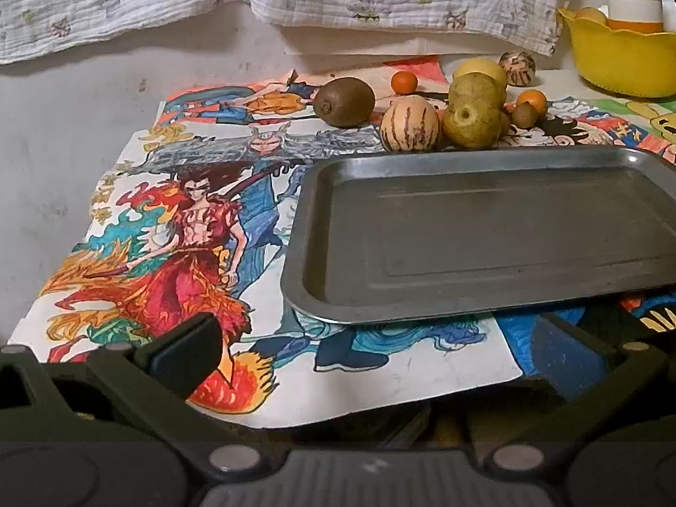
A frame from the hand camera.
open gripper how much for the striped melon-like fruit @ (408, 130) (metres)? Maybe 0.050 m.
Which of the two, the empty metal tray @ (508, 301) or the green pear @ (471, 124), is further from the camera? That's the green pear.
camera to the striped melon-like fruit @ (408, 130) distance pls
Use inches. Its depth is about 15.5 in.
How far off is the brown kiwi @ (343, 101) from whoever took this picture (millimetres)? The camera is 472 mm from the brown kiwi @ (343, 101).
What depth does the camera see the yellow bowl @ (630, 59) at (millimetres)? It's roughly 530 mm from the lens.
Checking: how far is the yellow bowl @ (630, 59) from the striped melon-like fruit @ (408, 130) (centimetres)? Roughly 34.3 cm.
